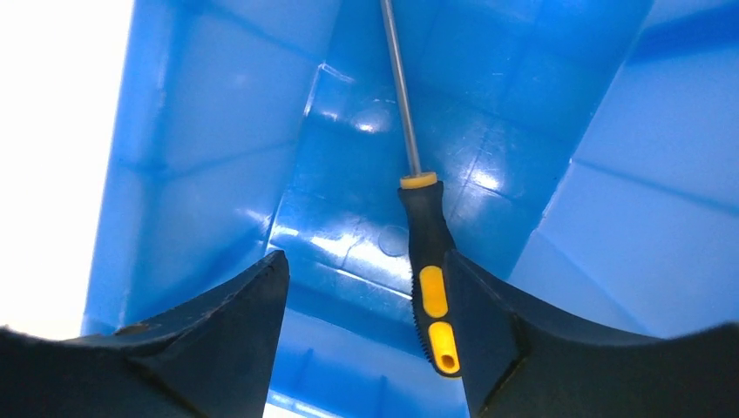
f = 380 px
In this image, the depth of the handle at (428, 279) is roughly 17.7 centimetres.
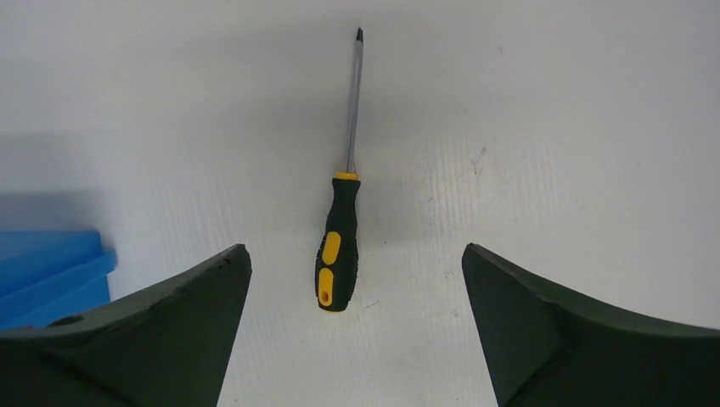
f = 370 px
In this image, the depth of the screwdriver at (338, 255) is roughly 25.5 centimetres.
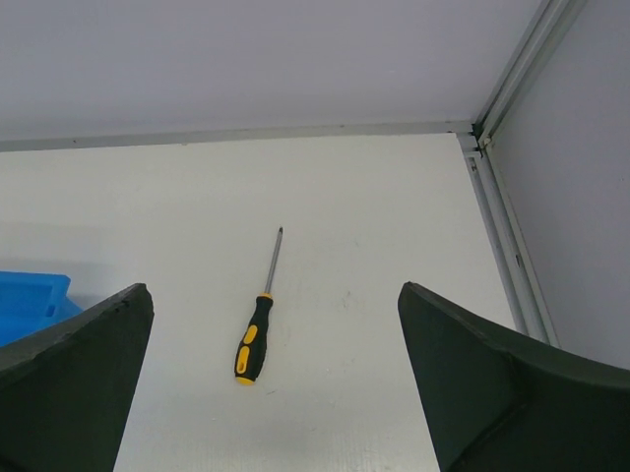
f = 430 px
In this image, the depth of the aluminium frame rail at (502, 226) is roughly 59.2 centimetres.
